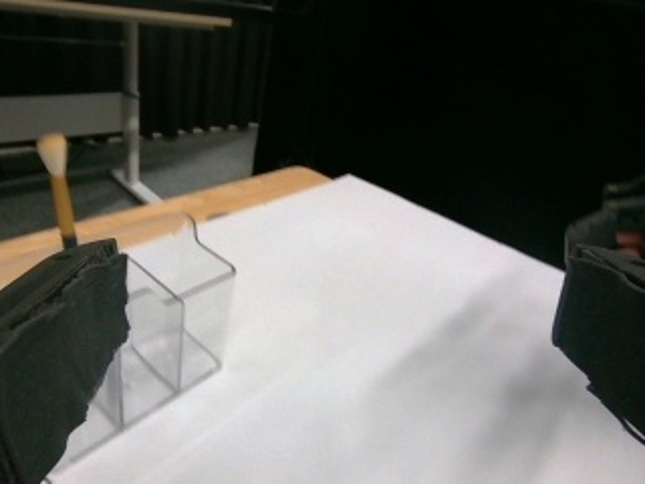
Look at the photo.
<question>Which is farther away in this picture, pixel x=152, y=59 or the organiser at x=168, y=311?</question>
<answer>Pixel x=152, y=59 lies farther out.</answer>
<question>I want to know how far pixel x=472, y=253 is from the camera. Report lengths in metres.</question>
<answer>0.566 metres.</answer>
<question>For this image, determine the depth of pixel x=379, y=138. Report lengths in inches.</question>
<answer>Depth: 57.0 inches.</answer>
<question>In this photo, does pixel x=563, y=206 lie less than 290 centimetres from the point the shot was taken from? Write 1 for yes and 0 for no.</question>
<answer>1</answer>
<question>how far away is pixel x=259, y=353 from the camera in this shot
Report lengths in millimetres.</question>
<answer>Maybe 338 millimetres.</answer>
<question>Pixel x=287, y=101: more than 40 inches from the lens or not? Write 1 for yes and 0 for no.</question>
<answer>1</answer>
